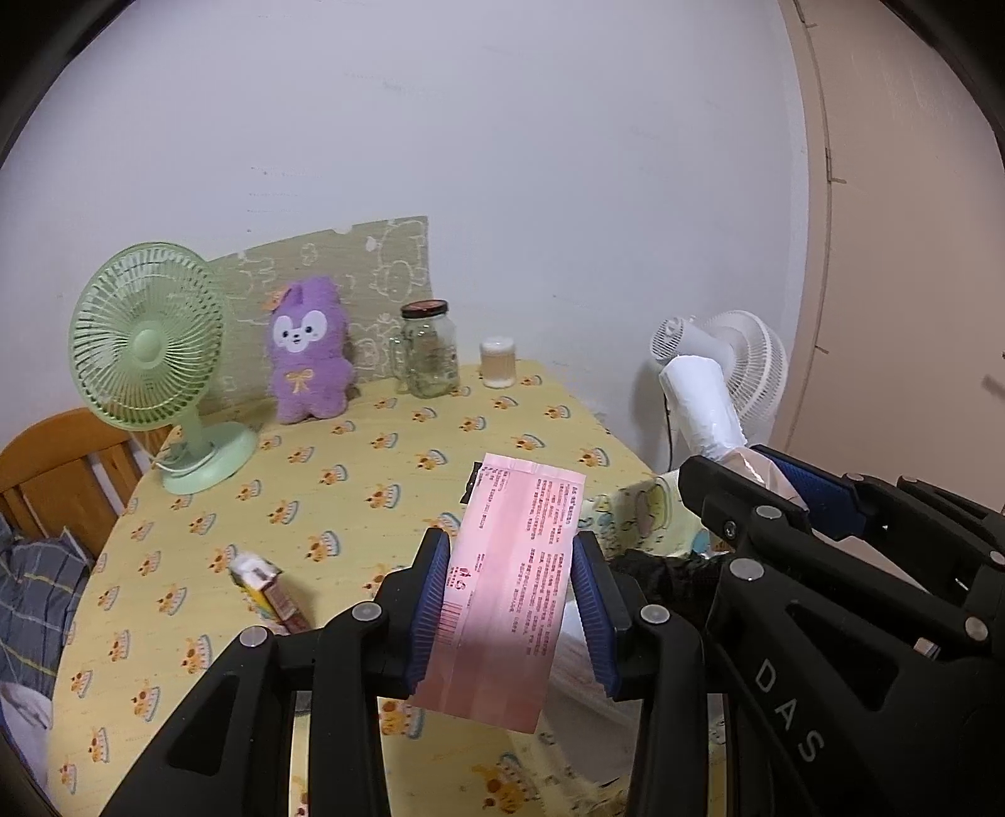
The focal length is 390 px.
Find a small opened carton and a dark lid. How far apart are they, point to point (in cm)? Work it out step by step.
Small opened carton: at (267, 587), depth: about 19.9 cm
Dark lid: at (425, 309), depth: about 52.0 cm
Offset across the image: about 28.1 cm
Depth offset = 52.0 - 19.9 = 32.1 cm
Total distance = sqrt(offset across the image^2 + depth offset^2) = sqrt(28.1^2 + 32.1^2) = 42.7 cm
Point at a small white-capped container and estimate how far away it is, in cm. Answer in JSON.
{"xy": [499, 362], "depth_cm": 59.1}
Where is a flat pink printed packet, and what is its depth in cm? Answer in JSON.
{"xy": [509, 584], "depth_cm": 11.0}
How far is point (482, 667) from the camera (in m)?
0.095
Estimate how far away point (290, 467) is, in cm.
43.6
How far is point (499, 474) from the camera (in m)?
0.137
